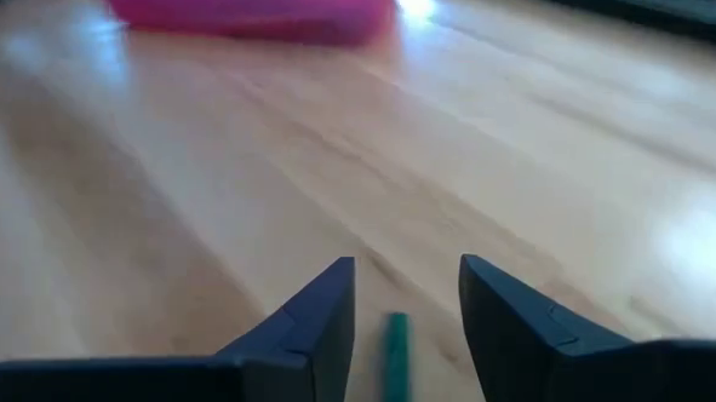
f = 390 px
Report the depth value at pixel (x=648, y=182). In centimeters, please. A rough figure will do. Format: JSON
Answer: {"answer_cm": 18}
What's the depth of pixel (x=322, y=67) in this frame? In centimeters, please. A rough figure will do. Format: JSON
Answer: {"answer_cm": 27}
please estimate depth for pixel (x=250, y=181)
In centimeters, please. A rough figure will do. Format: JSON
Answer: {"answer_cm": 19}
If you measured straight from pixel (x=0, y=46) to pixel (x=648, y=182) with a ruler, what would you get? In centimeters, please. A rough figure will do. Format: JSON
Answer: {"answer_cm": 45}
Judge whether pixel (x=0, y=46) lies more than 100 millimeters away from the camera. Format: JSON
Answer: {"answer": true}
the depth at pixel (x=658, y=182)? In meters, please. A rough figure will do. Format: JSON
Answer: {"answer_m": 0.17}
